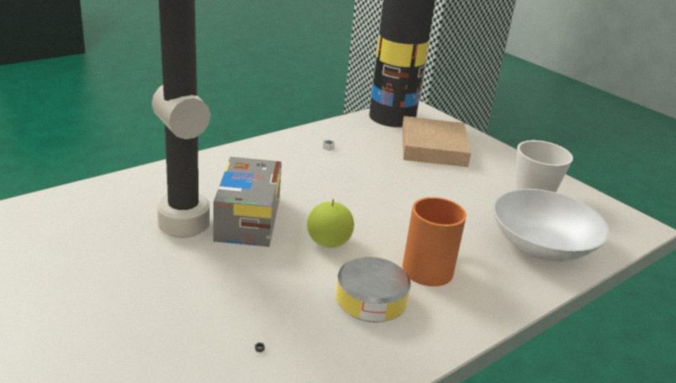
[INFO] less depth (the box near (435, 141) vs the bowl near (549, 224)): bowl
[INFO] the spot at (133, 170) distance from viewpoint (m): 1.010
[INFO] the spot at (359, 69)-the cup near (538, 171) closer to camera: cup near (538, 171)
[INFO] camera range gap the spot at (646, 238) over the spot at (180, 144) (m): 0.159
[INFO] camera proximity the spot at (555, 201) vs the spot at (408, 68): spot at (555, 201)
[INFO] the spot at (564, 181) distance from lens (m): 1.106
